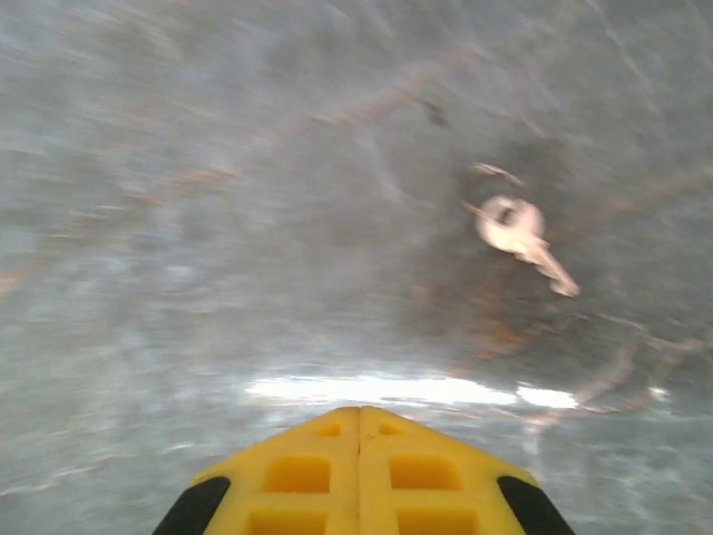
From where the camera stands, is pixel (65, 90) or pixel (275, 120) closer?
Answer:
pixel (275, 120)
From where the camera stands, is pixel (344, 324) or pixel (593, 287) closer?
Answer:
pixel (593, 287)
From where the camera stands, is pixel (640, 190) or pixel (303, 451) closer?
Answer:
pixel (303, 451)
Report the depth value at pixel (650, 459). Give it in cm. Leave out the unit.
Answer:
11.2
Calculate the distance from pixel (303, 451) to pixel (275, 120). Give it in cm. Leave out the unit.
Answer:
9.4
